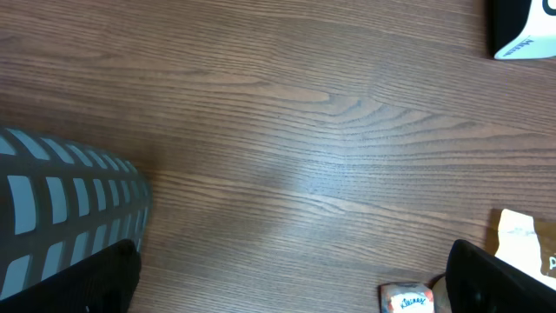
Find which of the surface at 45,191 and the surface at 336,195 lies farther from the camera.
the surface at 336,195
Which is the far one, the surface at 89,291 or the surface at 518,249?
the surface at 518,249
What distance separates the surface at 321,182 from the camera?
33.7 centimeters
